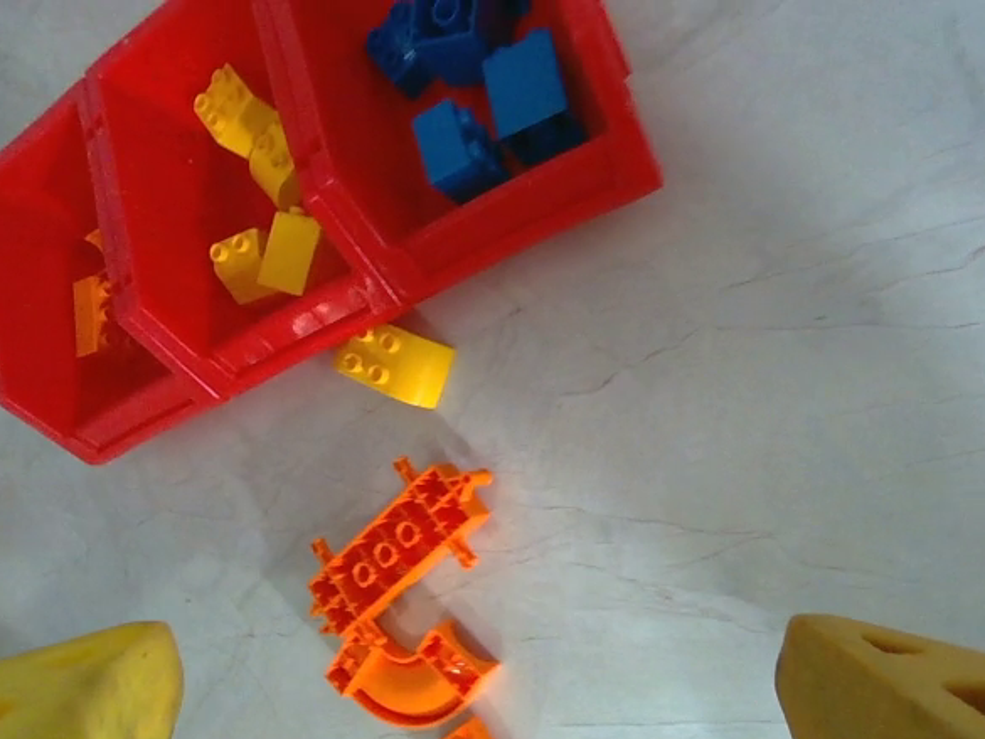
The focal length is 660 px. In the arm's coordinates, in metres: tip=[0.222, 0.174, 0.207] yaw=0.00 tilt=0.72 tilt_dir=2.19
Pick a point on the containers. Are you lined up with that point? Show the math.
Containers: pixel (340, 303)
Going straight down, the gripper lands at: (696, 538)
Error right in the image ≈ -0.147 m
Error up in the image ≈ 0.106 m
Image right, in the arm's axes = (cos(yaw), sin(yaw)) = (cos(0.00), sin(0.00)) = (1.000, 0.000)
Image up, in the arm's axes = (-sin(yaw), cos(yaw)) = (0.000, 1.000)
Move = error right · image right + error up · image up = -0.147 · (1.000, 0.000) + 0.106 · (0.000, 1.000) = (-0.147, 0.106) m
New position = tip + move = (0.222, 0.174) + (-0.147, 0.106) = (0.075, 0.280) m
Length of the move = √((-0.147)² + 0.106²) = 0.181 m
Lined up (within 0.02 m)? 0.181 ≥ 0.02, so no
